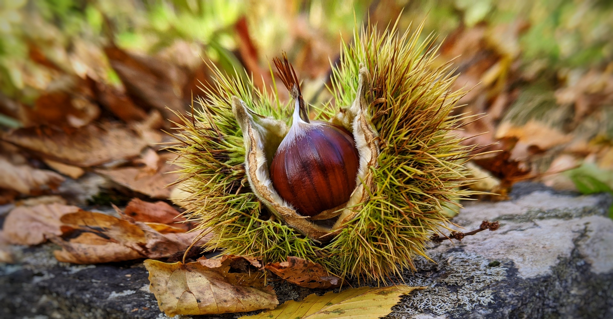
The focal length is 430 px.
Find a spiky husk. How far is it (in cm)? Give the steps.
Position in the image: (398, 173)
Edge pixels: (184, 200), (457, 124)
Size in the image = √((457 - 184)² + (200 - 124)²) = 283 px
Physical size ≈ 8.6 cm
Distance from the camera = focal length × physical size / size in the image = 430 × 8.6 / 283 = 13.1 cm
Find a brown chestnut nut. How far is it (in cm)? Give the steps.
Position in the image: (312, 157)
Edge pixels: (283, 54), (324, 210)
Size in the image = √((324 - 283)² + (210 - 54)²) = 161 px
Physical size ≈ 4.9 cm
Distance from the camera = focal length × physical size / size in the image = 430 × 4.9 / 161 = 13.1 cm
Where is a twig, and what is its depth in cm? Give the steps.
Position in the image: (463, 234)
Edge pixels: (429, 239), (499, 224)
Size in the image = √((499 - 429)² + (239 - 224)²) = 72 px
Physical size ≈ 2.3 cm
Distance from the camera = focal length × physical size / size in the image = 430 × 2.3 / 72 = 13.7 cm
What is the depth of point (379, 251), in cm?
12.1
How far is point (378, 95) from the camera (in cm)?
13.1
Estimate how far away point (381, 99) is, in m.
0.126
